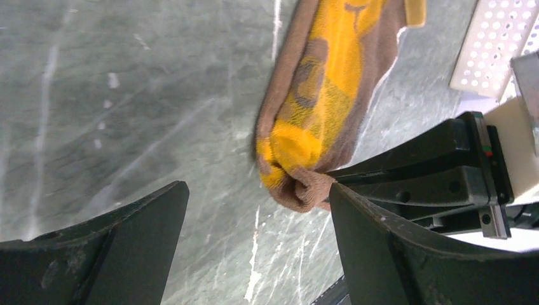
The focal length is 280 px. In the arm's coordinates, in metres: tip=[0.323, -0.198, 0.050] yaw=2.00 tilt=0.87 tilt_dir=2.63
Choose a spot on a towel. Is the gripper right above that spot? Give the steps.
Towel: at (337, 56)
Going straight down, the gripper lands at: (211, 159)
Gap right in the image ≈ 0.104 m
Gap up in the image ≈ 0.060 m
Image right, in the arm's axes = (cos(yaw), sin(yaw)) = (cos(2.00), sin(2.00)) = (-0.416, 0.909)
Image up, in the arm's axes = (-sin(yaw), cos(yaw)) = (-0.909, -0.416)
Move = gap right * image right + gap up * image up = 0.104 * (-0.416, 0.909) + 0.060 * (-0.909, -0.416) = (-0.098, 0.070) m
Target = tip + move = (0.323, -0.198) + (-0.098, 0.070) = (0.225, -0.128) m
Distance to move = sqrt((-0.098)^2 + 0.070^2) = 0.120 m
Lined up (within 0.02 m)? 0.120 >= 0.02, so no
